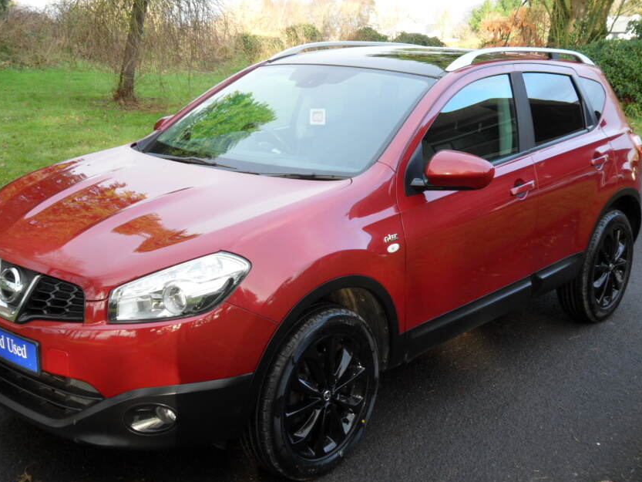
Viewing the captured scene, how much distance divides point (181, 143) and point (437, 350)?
6.79 ft

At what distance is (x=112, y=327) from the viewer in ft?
8.58

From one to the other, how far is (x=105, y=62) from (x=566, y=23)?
43.1 feet

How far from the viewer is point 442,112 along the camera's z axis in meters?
3.74

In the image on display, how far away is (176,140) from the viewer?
4165mm

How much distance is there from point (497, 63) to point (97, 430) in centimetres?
294

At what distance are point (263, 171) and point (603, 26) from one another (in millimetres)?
19754

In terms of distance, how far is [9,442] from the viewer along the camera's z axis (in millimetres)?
3428

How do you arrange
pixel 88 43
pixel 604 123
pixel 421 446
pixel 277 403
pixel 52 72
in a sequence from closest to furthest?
pixel 277 403 < pixel 421 446 < pixel 604 123 < pixel 88 43 < pixel 52 72

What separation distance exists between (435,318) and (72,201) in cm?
185

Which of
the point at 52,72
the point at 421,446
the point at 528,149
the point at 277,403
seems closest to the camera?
the point at 277,403

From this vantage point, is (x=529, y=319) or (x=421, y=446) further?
(x=529, y=319)

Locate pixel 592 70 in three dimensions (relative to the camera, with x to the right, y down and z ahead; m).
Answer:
(1.90, -1.19, 5.21)

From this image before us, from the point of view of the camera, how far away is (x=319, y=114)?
12.8ft

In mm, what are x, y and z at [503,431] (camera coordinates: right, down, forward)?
(937, 977, 3762)

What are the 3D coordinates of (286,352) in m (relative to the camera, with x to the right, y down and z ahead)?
(-0.14, 0.44, 2.91)

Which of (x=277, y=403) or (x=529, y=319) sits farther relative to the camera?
(x=529, y=319)

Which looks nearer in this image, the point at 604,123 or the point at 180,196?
the point at 180,196

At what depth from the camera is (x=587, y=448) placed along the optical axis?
3.64 metres

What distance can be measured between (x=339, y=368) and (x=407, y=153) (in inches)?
41.8

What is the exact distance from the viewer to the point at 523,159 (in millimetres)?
4184

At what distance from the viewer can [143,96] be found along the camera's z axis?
17.5m

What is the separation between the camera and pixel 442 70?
154 inches
